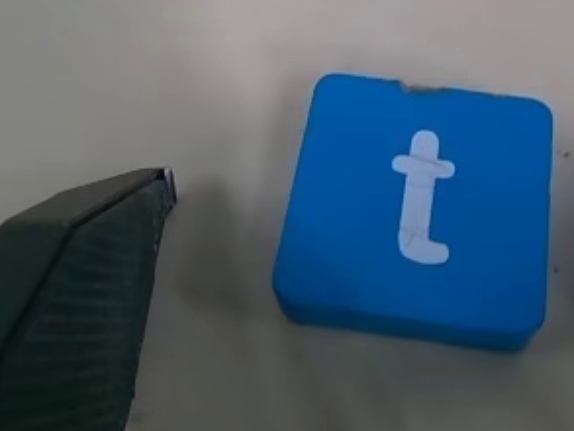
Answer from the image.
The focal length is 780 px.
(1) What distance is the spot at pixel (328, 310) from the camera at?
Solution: 3.6 inches.
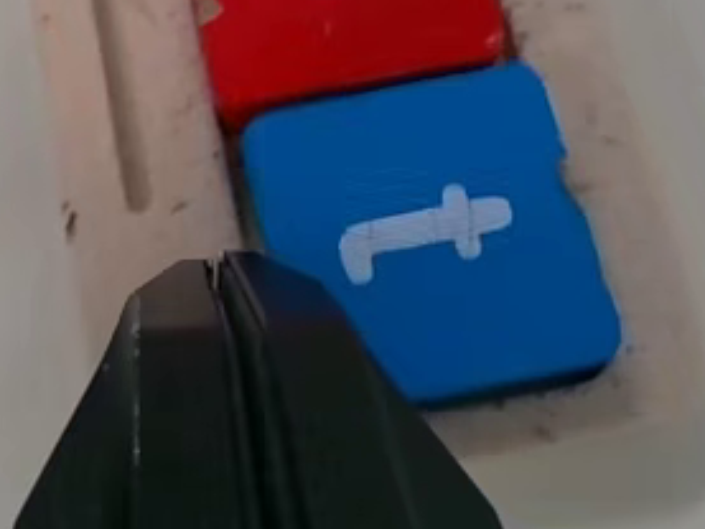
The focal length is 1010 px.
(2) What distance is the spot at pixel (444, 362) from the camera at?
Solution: 3.9 inches.
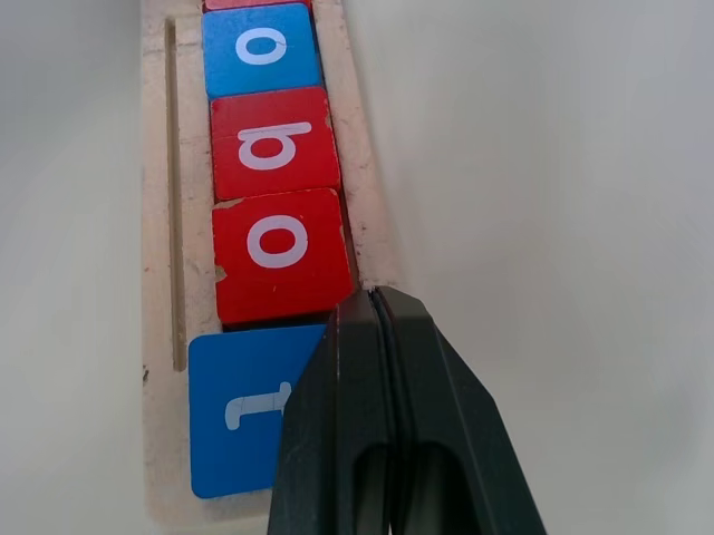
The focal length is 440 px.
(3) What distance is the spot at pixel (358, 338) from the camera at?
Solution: 2.8 inches.
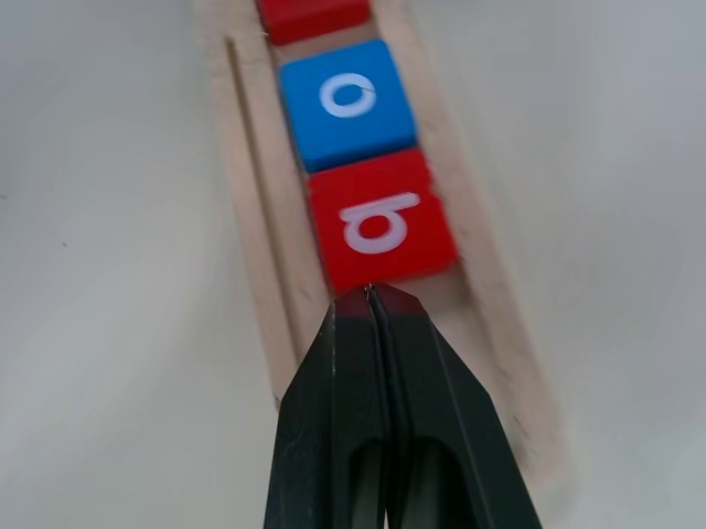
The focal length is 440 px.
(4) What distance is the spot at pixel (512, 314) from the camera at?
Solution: 4.0 inches.
